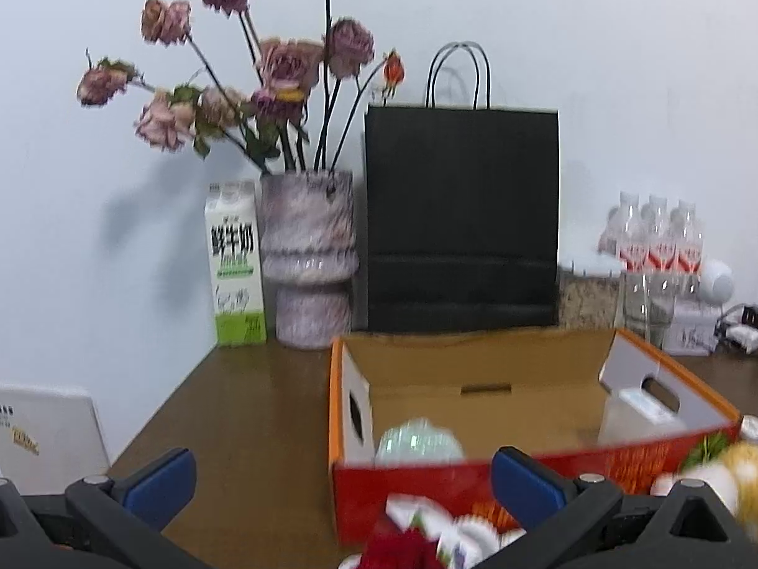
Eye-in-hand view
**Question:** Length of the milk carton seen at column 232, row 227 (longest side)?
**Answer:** about 0.238 metres

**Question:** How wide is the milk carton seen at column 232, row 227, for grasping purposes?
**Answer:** about 0.071 metres

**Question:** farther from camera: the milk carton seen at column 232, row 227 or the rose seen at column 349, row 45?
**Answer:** the milk carton

